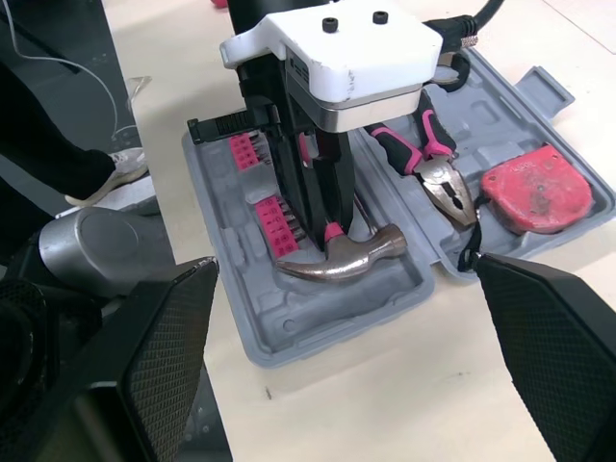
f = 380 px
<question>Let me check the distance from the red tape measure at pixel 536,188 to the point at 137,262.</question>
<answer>34.9 centimetres</answer>
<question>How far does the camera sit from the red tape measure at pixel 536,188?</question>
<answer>23.8 centimetres</answer>
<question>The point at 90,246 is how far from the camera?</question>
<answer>34.9 centimetres</answer>
